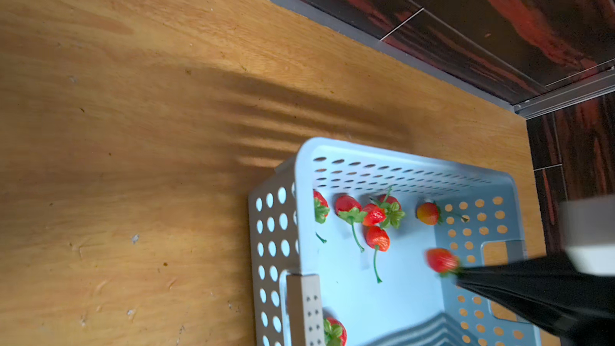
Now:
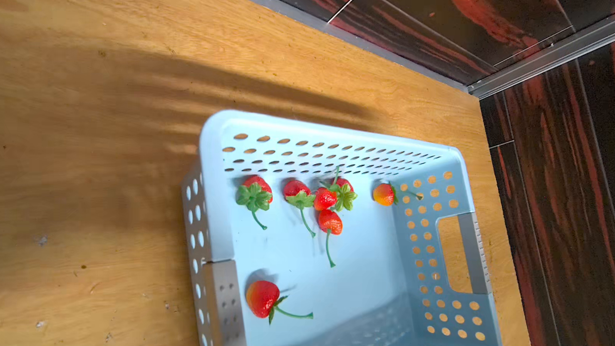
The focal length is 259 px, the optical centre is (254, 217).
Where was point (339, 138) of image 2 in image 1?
[403, 162]
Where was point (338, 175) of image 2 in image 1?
[388, 193]
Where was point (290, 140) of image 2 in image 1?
[361, 163]
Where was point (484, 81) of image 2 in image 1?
[533, 101]
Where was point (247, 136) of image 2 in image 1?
[325, 158]
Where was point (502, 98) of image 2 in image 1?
[552, 120]
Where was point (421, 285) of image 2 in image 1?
[460, 307]
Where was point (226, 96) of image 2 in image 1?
[288, 112]
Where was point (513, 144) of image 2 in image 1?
[561, 168]
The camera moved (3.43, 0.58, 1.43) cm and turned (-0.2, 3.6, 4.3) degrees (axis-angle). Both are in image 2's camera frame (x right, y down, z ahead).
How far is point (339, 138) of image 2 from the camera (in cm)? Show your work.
Same point in image 1: (403, 162)
Lens distortion: small
Without the rotation = (403, 162) rotated by (0.2, -3.6, -4.3) degrees = (378, 153)
Parallax in x = 378 - 339 = 39 px
Pixels from centre = 378 - 254 = 124 px
Depth = (focal length × move right - pixels from centre × move ahead) / parallax = (259 × 3.43 - 124 × 1.43) / 39 = (888.37 - 177.32) / 39 = 711.05 / 39 = 18.2 cm
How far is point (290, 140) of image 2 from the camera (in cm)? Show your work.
Same point in image 1: (361, 163)
Lens distortion: small
Without the rotation = (361, 163) rotated by (0.2, -3.6, -4.3) degrees = (338, 156)
Parallax in x = 338 - 290 = 48 px
Pixels from centre = 338 - 254 = 84 px
Depth = (focal length × move right - pixels from centre × move ahead) / parallax = (259 × 3.43 - 84 × 1.43) / 48 = (888.37 - 120.12) / 48 = 768.25 / 48 = 16.0 cm
